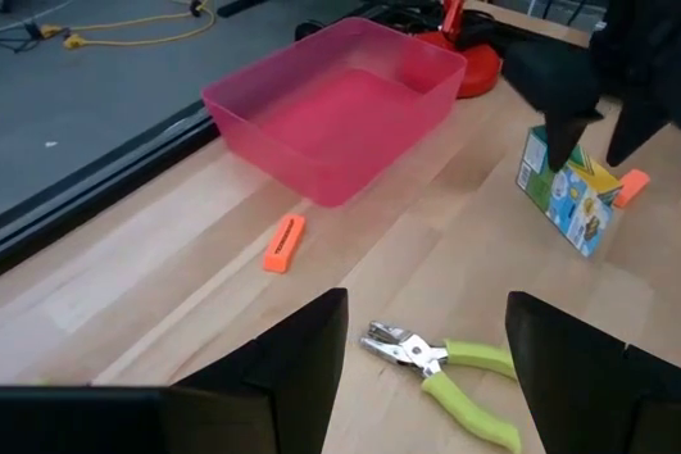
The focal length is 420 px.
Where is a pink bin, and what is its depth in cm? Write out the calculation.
Position in the image: (330, 107)
Endpoints: (247, 160), (449, 51)
Span in pixels = sqrt((449 - 247)^2 + (160 - 51)^2) = 230 px
Physical span: about 27.2 cm
Depth = focal length * physical span / span in pixels = 420 * 27.2 / 230 = 49.7 cm
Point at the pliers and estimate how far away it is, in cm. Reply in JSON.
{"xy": [387, 340], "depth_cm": 31.6}
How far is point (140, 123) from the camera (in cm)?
195.1
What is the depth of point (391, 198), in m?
0.430
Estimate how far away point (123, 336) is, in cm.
32.1
